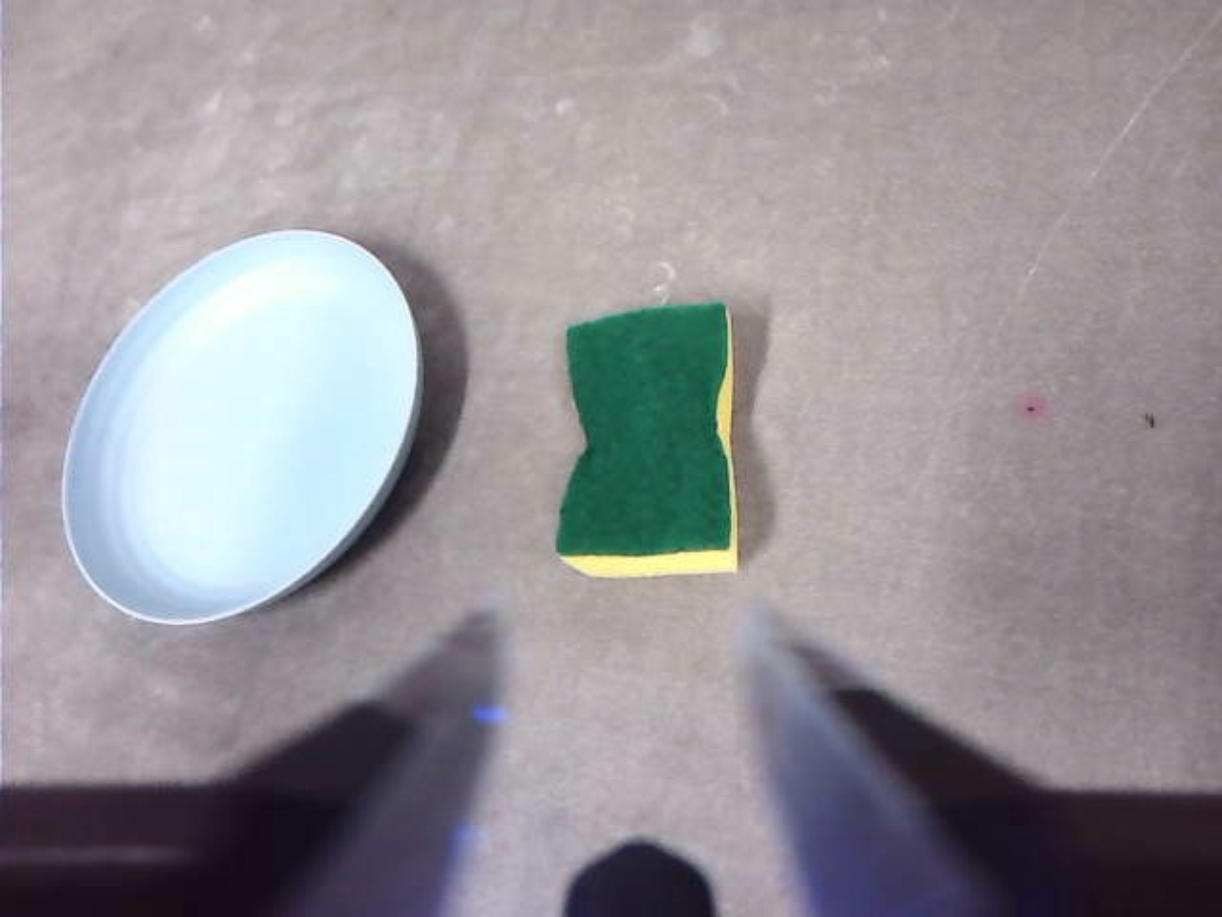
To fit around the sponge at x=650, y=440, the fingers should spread 57 mm.
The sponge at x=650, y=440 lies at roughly 320 mm from the camera.
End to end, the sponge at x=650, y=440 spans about 104 mm.
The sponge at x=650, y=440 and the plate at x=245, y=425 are 227 mm apart.
